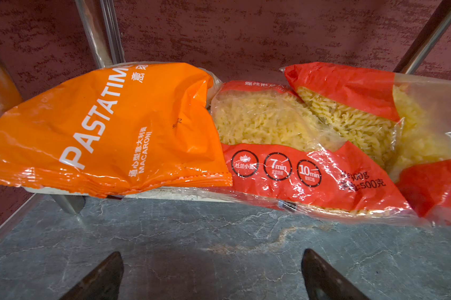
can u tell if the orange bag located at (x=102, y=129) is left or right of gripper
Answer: left
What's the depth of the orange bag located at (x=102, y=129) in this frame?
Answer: roughly 5.8 inches
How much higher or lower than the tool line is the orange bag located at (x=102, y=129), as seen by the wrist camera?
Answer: 1.6 inches up
